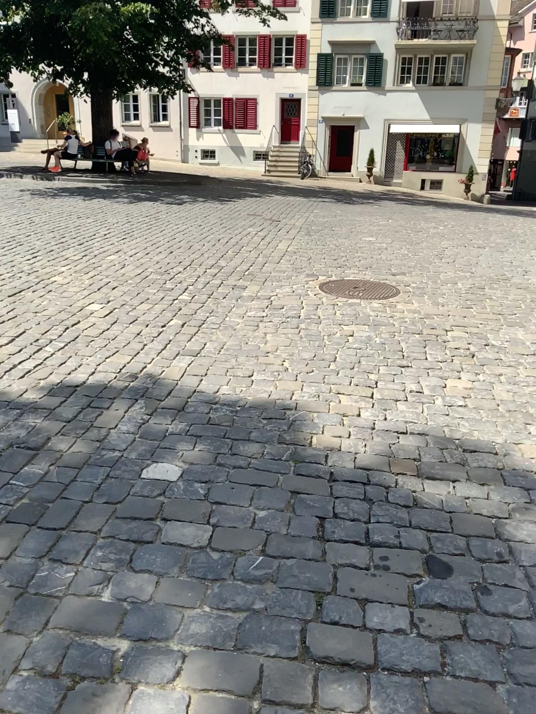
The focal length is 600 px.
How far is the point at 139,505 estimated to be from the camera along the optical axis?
7.86ft

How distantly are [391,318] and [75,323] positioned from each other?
245cm

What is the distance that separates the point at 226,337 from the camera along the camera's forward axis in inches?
169

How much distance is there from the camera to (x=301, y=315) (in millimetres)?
4809

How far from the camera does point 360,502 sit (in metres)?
2.47

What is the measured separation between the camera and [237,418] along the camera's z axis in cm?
312

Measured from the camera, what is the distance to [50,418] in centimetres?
306

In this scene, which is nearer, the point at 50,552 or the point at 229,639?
the point at 229,639

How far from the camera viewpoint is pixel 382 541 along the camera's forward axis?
2.24 meters

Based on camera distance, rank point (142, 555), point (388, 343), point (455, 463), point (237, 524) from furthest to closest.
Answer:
1. point (388, 343)
2. point (455, 463)
3. point (237, 524)
4. point (142, 555)

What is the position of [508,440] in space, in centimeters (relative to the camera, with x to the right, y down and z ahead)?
(121, 44, 303)

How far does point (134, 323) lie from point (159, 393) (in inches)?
50.6

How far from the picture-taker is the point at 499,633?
73.1 inches

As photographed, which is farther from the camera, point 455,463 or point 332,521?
point 455,463

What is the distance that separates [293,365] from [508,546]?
73.9 inches

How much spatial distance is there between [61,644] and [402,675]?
99 cm

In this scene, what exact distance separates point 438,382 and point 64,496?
2288mm

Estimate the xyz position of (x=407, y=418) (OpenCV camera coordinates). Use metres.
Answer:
(0.75, 0.34, 3.21)

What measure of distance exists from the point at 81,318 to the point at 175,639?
325 cm

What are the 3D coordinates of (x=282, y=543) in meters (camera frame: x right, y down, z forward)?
(0.05, 0.70, 2.20)

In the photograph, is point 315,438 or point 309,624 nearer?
point 309,624

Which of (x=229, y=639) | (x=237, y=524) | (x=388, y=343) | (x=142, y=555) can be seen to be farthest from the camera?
(x=388, y=343)

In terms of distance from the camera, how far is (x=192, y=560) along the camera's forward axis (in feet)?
6.91
